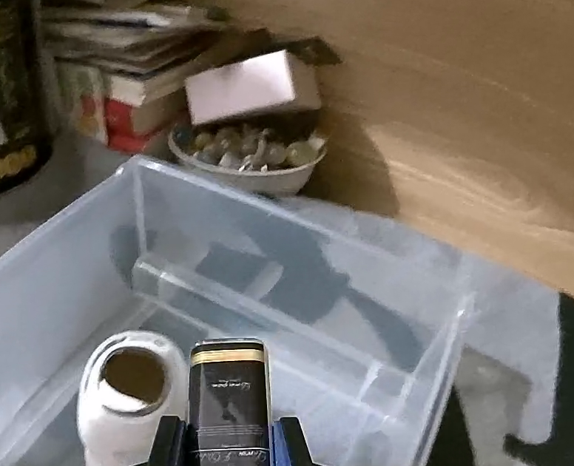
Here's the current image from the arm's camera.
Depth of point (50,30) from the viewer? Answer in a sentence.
Seen from the camera, point (50,30) lies at a depth of 24.3 cm.
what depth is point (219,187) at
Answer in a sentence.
In camera coordinates, point (219,187) has a depth of 19.3 cm.
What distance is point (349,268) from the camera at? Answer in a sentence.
The distance from the camera to point (349,268) comes out to 18.3 cm.
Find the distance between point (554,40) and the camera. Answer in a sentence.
Point (554,40) sits 24.6 cm from the camera.
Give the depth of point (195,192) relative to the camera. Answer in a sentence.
The image puts point (195,192) at a depth of 19.7 cm.
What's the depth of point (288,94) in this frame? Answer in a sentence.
Along the camera's viewing axis, point (288,94) is 27.1 cm out.
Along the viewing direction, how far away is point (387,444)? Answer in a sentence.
The distance from the camera to point (387,444) is 18.7 cm.
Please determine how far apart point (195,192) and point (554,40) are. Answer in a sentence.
A string stretched from point (195,192) to point (554,40) would measure 25.2 cm.
